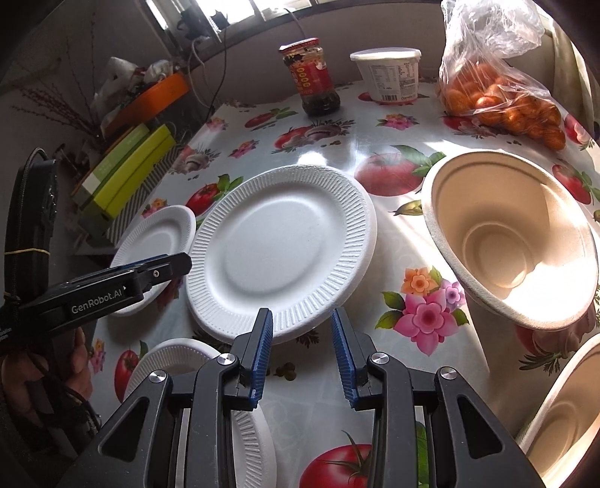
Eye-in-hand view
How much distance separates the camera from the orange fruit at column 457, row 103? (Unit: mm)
203 millimeters
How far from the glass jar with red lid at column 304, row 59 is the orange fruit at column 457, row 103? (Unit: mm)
225 millimeters
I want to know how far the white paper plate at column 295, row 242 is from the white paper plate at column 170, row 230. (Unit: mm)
196 millimeters
